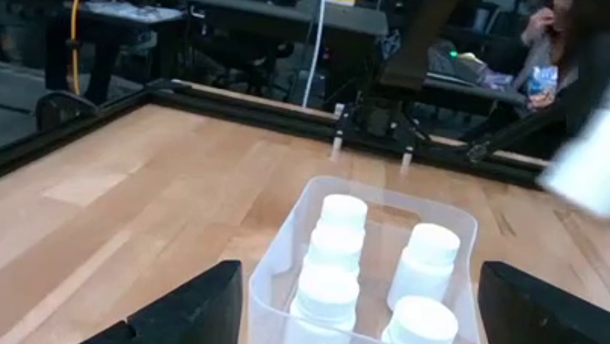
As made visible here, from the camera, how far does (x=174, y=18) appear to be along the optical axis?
7.027 ft

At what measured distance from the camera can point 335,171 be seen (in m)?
0.659

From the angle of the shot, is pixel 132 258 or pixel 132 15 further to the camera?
pixel 132 15

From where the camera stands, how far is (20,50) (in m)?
3.636

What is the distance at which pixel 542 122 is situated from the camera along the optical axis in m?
0.692

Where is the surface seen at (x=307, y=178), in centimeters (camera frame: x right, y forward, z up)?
(0.3, 62.0, -0.9)

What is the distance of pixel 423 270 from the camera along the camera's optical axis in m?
0.355

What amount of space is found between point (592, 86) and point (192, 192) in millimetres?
386

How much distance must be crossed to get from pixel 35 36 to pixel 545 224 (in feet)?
12.649

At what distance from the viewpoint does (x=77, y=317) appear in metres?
0.322

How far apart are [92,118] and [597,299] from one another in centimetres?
62.1

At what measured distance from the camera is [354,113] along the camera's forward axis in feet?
2.591

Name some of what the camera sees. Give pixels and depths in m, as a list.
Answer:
- basket (269, 316): 0.253 m

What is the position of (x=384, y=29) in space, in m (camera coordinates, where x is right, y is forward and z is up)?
(0.181, 1.133, 0.324)

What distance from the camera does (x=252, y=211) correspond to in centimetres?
51.1

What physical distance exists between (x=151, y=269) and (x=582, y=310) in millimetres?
357

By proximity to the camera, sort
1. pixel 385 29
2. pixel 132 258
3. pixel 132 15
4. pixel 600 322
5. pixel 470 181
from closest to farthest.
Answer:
pixel 600 322
pixel 132 258
pixel 470 181
pixel 385 29
pixel 132 15
